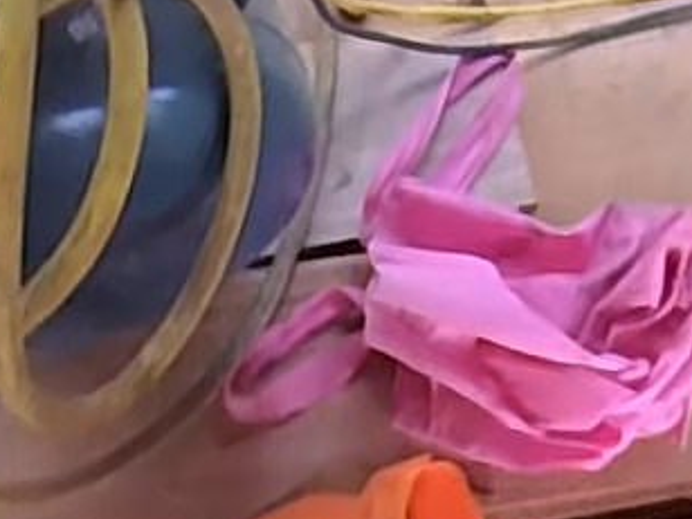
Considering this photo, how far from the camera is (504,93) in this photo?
3.308 feet

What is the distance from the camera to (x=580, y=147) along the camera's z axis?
102.0cm

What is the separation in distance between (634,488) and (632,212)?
0.192 meters

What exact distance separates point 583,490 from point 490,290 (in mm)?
176

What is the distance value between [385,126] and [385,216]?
108 millimetres

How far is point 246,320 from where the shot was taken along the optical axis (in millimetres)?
902

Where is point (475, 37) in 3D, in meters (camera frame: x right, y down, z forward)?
(0.098, -0.170, 1.027)

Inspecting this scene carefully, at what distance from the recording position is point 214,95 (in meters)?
0.639

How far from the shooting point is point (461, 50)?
1.015m

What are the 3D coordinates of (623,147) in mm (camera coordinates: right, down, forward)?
(210, -86, 1029)

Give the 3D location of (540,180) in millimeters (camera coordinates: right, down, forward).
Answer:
(143, -59, 1001)

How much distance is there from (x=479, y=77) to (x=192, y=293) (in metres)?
0.422

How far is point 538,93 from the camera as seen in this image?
1.019 metres

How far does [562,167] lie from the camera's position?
1011 mm

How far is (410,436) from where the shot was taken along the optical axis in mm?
892

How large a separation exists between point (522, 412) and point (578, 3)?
1.242ft

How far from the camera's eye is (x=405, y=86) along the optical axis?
1.012 metres
